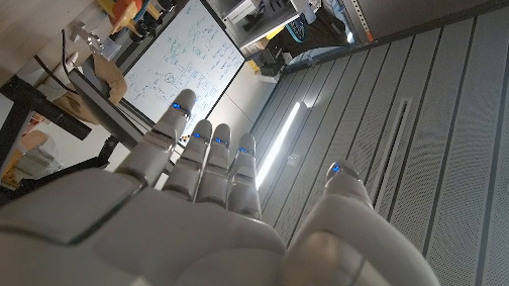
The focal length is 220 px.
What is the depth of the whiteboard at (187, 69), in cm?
207.8
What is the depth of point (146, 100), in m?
1.970
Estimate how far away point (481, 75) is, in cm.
144.2
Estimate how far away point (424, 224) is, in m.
1.207
